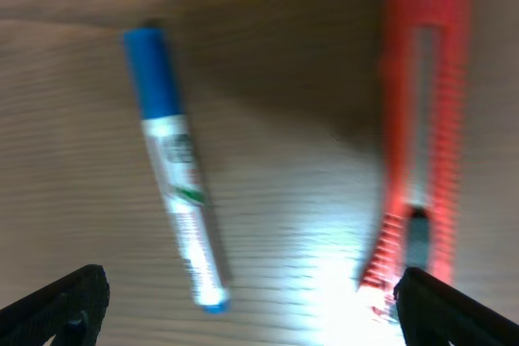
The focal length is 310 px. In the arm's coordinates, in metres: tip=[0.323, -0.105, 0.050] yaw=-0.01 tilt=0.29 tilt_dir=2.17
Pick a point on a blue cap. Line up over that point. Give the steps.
Blue cap: at (145, 46)
Spot straight below the gripper: (268, 216)
Error right in the image: about -0.053 m
Error up in the image: about 0.077 m
Image right, in the arm's axes = (cos(yaw), sin(yaw)) = (cos(-0.01), sin(-0.01)) = (1.000, -0.010)
Image up, in the arm's axes = (-sin(yaw), cos(yaw)) = (0.010, 1.000)
Move = error right * image right + error up * image up = -0.053 * (1.000, -0.010) + 0.077 * (0.010, 1.000) = (-0.052, 0.078) m
New position = tip + move = (0.323, -0.105) + (-0.052, 0.078) = (0.271, -0.027) m
Length of the move = sqrt((-0.052)^2 + 0.078^2) = 0.094 m
Lined up already (within 0.02 m)? 0.094 >= 0.02, so no
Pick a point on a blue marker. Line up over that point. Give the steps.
Blue marker: at (164, 124)
Spot straight below the gripper: (268, 216)
Error right in the image: about -0.045 m
Error up in the image: about 0.045 m
Image right, in the arm's axes = (cos(yaw), sin(yaw)) = (cos(-0.01), sin(-0.01)) = (1.000, -0.010)
Image up, in the arm's axes = (-sin(yaw), cos(yaw)) = (0.010, 1.000)
Move = error right * image right + error up * image up = -0.045 * (1.000, -0.010) + 0.045 * (0.010, 1.000) = (-0.045, 0.045) m
New position = tip + move = (0.323, -0.105) + (-0.045, 0.045) = (0.278, -0.060) m
Length of the move = sqrt((-0.045)^2 + 0.045^2) = 0.064 m
Lined up already (within 0.02 m)? 0.064 >= 0.02, so no
